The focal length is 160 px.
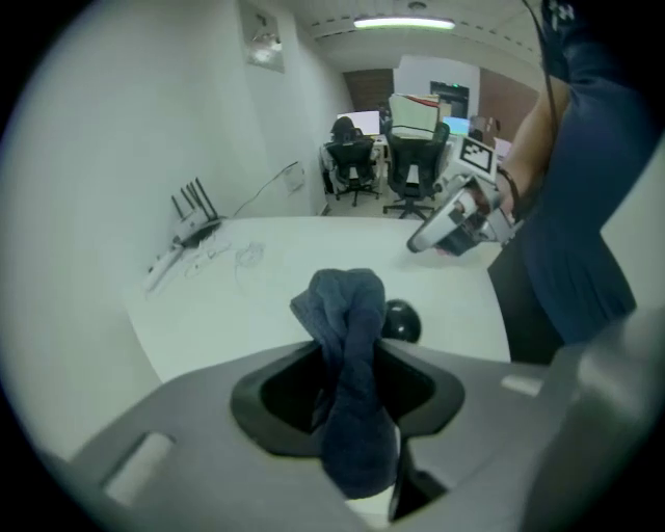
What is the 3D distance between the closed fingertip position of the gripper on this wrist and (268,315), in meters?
0.231

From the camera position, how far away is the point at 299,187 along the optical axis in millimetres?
1282

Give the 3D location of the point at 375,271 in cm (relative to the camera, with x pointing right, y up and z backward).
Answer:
(7.6, -1.8, -31.8)

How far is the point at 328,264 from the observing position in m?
0.351

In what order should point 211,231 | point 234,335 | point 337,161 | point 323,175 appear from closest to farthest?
point 234,335 < point 211,231 < point 337,161 < point 323,175

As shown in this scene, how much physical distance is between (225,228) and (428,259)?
0.729 m

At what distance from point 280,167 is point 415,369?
1280mm

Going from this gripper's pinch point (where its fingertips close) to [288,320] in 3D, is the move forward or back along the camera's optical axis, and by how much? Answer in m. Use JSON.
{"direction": "forward", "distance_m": 0.161}

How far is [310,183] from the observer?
4.807ft

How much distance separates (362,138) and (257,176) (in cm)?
105.1

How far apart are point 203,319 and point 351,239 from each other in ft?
1.366

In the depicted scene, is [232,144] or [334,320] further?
[232,144]

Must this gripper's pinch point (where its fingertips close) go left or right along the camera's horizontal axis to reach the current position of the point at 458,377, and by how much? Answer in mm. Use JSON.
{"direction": "right", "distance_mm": 43}

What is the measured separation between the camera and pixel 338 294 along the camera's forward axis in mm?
102

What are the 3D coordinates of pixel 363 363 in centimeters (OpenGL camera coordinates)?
(1.6, -6.7, -9.4)

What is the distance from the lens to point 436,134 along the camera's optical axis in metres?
0.762

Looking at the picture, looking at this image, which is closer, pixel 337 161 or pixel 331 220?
pixel 331 220

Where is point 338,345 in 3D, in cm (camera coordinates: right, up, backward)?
(0.0, -5.6, -9.9)

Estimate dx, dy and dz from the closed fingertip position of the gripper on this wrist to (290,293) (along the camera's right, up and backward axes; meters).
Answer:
(-0.108, -0.009, -0.201)

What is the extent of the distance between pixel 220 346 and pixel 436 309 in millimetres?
411

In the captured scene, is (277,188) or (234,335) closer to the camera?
(234,335)

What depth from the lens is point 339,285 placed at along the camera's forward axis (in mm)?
104

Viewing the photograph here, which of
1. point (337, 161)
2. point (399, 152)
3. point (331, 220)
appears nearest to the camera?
point (331, 220)

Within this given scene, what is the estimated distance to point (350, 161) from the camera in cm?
148.5

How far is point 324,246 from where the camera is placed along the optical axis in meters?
0.393

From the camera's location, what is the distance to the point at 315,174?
5.121 feet

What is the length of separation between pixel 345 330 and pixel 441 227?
160mm
